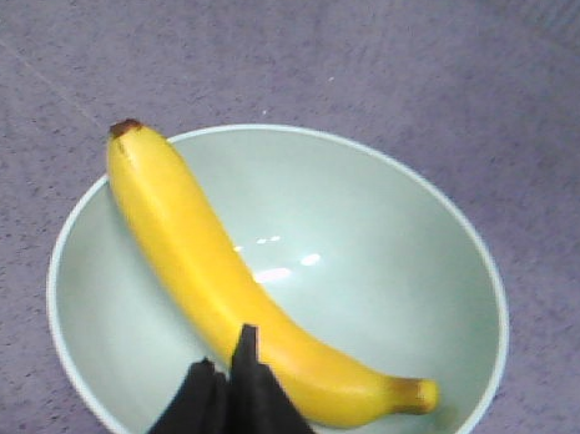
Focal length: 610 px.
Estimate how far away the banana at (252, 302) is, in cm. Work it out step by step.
Actual size ~ 16.6 cm
Edge pixels: (108, 172), (379, 417)
Apparent size = sqrt((379 - 108)**2 + (417 - 172)**2) = 365 px
Distance from the camera = focal length * actual size / apparent size = 610 * 16.6 / 365 = 27.7 cm
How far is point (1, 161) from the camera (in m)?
0.432
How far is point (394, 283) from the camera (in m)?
0.325
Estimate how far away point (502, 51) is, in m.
0.553
